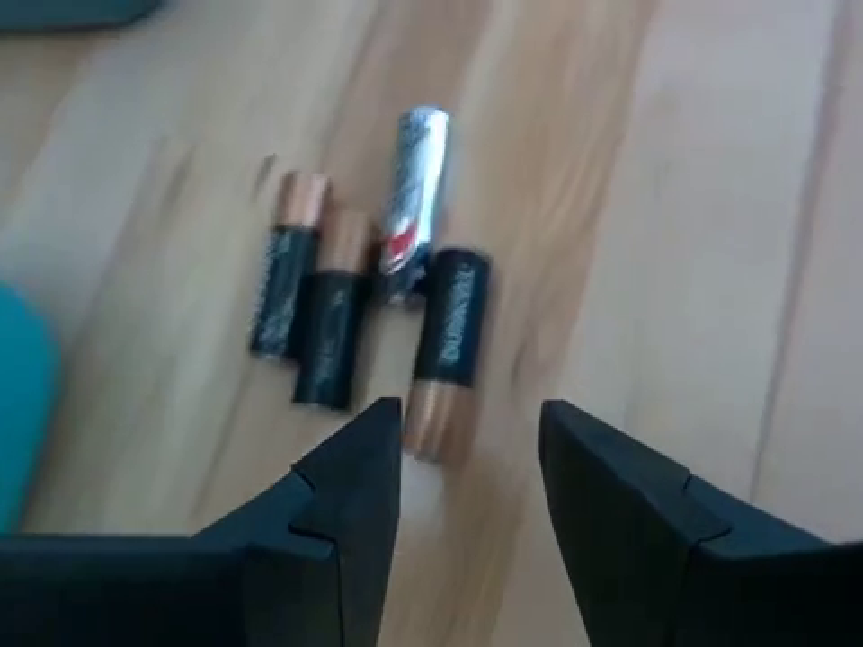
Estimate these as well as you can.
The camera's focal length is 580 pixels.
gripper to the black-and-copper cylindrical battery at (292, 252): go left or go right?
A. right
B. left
B. left
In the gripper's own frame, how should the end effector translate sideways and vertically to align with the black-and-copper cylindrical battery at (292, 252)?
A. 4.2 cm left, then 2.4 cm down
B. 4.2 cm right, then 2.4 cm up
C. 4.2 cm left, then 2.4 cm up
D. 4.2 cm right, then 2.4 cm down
C. 4.2 cm left, then 2.4 cm up
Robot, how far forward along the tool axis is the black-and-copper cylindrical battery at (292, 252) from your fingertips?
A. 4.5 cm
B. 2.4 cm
A. 4.5 cm
